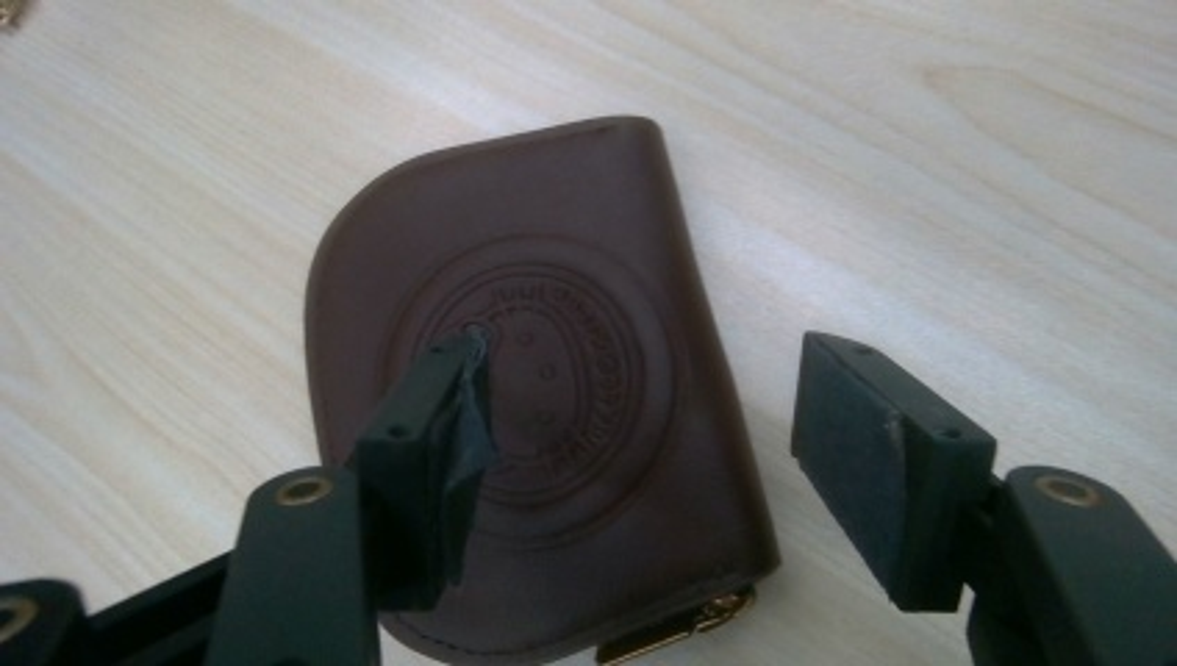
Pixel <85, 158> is 0.00 m above the tabletop.
